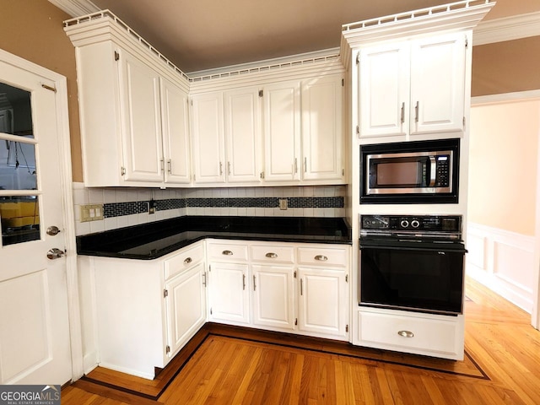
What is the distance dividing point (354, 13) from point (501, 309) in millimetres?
3261

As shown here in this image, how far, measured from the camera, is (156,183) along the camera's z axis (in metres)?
1.99

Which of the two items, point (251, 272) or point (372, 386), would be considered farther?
point (251, 272)

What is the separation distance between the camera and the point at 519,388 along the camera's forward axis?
58.7 inches

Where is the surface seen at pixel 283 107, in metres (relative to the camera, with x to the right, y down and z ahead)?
(0.12, -0.90, 2.19)

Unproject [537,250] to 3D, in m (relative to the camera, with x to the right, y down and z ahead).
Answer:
(2.48, 0.44, 2.13)

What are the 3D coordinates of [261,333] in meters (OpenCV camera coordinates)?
(-0.08, 1.20, 2.11)

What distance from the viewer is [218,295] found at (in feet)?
7.08

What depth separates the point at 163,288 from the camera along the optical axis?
160 cm

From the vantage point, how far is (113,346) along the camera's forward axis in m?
1.69

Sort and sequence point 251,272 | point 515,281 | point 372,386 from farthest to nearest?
point 515,281
point 251,272
point 372,386

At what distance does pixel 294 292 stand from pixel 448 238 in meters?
1.22

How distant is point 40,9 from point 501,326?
4364mm

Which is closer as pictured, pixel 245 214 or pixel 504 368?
pixel 504 368

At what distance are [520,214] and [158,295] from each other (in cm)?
374

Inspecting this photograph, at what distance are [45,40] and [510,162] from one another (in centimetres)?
455

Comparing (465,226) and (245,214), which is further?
(245,214)

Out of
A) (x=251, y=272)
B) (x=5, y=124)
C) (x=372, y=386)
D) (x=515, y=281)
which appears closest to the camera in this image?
(x=5, y=124)

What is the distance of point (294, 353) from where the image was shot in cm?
185

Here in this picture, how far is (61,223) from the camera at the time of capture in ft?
5.09

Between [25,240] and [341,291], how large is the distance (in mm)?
2147

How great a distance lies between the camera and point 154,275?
156 centimetres

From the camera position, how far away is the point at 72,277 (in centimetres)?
161
